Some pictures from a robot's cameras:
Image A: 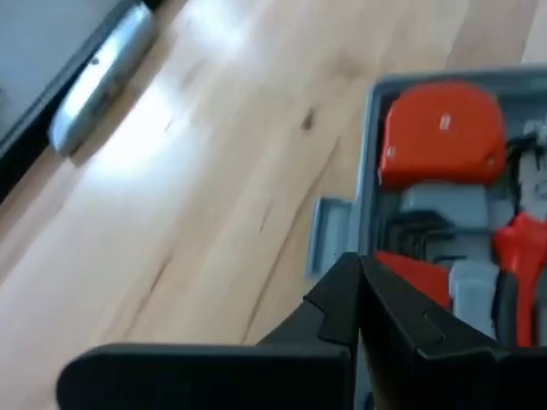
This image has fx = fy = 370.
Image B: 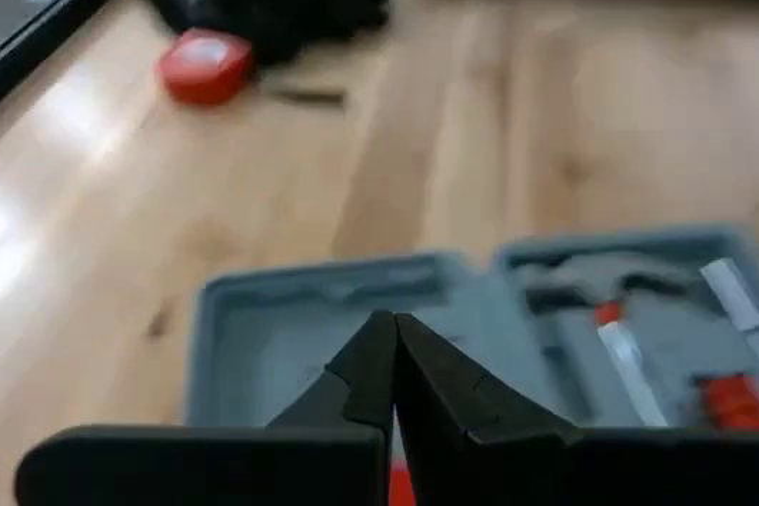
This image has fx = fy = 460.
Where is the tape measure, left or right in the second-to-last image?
Right.
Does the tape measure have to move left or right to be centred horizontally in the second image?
Right.
